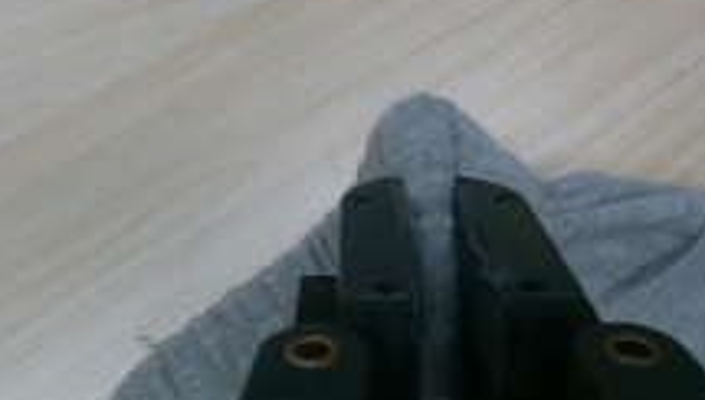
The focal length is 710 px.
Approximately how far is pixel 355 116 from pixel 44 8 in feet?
0.39

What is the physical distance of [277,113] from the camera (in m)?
0.25

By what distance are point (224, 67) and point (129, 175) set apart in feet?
0.17

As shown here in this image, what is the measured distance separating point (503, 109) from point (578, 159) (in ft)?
0.11

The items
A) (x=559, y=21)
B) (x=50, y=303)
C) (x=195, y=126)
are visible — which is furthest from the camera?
(x=559, y=21)

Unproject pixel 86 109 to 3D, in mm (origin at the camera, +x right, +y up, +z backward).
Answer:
(-90, 31, -244)

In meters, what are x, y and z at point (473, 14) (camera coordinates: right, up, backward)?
(0.046, 0.070, -0.267)

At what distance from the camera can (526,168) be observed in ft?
0.81

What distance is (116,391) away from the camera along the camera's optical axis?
0.712 feet

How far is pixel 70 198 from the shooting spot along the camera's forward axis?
234mm

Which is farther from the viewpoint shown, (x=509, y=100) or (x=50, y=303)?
(x=509, y=100)

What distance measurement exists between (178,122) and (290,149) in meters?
0.04

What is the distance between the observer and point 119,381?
21.8 centimetres

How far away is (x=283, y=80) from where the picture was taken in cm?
25.3

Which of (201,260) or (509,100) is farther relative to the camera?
(509,100)

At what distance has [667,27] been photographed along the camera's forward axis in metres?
0.27

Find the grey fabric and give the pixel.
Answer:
(421, 145)

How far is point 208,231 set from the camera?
0.23 metres
